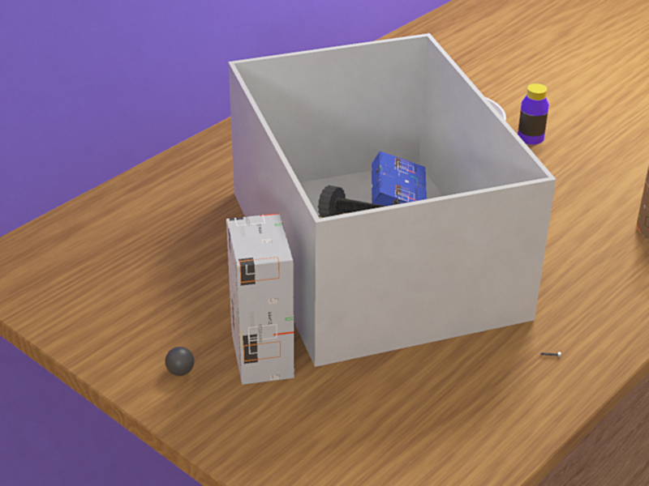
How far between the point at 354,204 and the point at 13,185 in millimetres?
482

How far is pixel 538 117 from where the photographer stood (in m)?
1.855

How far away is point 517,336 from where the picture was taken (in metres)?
1.510

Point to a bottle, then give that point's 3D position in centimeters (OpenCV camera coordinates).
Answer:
[534, 115], at (32.9, -20.1, 185.2)

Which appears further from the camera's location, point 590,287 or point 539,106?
point 539,106

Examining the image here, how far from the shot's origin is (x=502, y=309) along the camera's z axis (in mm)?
1506

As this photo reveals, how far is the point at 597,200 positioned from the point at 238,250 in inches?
25.80

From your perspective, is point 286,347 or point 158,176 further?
point 158,176

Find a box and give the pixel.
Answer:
(261,297)

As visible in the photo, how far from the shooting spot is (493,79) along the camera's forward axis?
205.5 centimetres

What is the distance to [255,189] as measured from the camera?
1.610 m

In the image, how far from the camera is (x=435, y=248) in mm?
1409

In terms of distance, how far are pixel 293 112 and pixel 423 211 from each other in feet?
1.326

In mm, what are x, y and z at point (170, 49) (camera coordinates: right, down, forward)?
(-231, -291, 1777)

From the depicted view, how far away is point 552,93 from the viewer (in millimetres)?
2018

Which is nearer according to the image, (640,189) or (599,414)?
(599,414)

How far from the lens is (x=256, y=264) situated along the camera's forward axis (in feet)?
4.359

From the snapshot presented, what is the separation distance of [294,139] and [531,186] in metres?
0.452

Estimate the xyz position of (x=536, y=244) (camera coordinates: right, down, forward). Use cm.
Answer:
(26.2, 0.2, 145.8)
